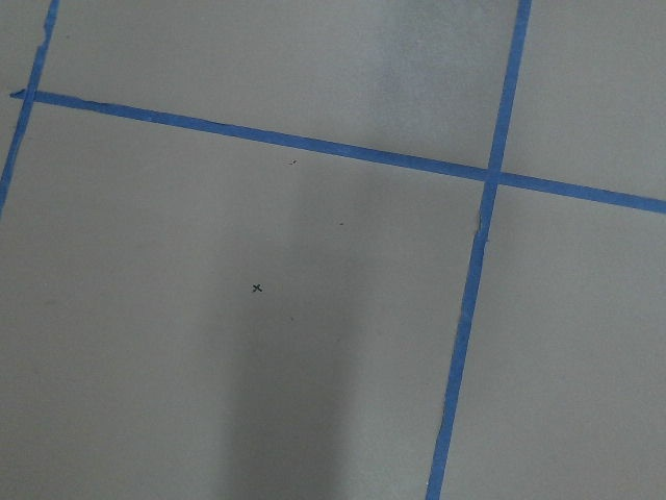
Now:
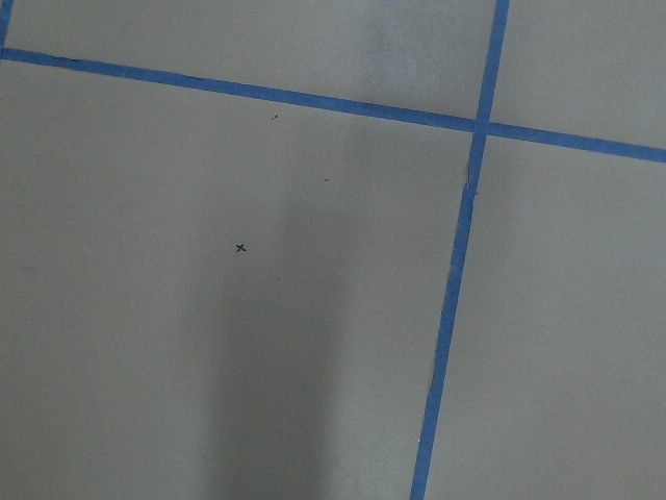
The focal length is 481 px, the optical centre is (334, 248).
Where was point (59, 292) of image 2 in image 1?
[81, 326]
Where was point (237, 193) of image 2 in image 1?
[255, 234]
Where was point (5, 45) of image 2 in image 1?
[39, 88]
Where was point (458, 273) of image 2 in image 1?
[468, 318]
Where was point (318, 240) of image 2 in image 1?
[333, 282]
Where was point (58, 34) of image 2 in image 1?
[89, 79]
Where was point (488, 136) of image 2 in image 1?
[499, 186]
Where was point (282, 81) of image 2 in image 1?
[301, 128]
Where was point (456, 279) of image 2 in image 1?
[466, 324]
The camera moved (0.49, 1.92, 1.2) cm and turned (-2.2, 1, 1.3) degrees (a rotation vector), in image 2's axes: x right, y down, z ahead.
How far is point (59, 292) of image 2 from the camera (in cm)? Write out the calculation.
Match in image 1: (81, 326)
Lens distortion: small
Corrected for the turn = (81, 326) rotated by (2.2, -1, -1.3) degrees = (73, 314)
Disparity in y = 314 - 292 = 22 px
Pixels from centre = 314 - 248 = 66 px
Depth = (focal length * move down - pixels from centre * move ahead) / disparity = (481 * 1.92 - 66 * 1.2) / 22 = (923.52 - 79.2) / 22 = 844.32 / 22 = 38.4 cm
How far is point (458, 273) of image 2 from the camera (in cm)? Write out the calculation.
Match in image 1: (468, 318)
Lens distortion: small
Corrected for the turn = (468, 318) rotated by (2.2, -1, -1.3) degrees = (460, 296)
Disparity in y = 296 - 273 = 23 px
Pixels from centre = 296 - 248 = 48 px
Depth = (focal length * move down - pixels from centre * move ahead) / disparity = (481 * 1.92 - 48 * 1.2) / 23 = (923.52 - 57.6) / 23 = 865.92 / 23 = 37.6 cm
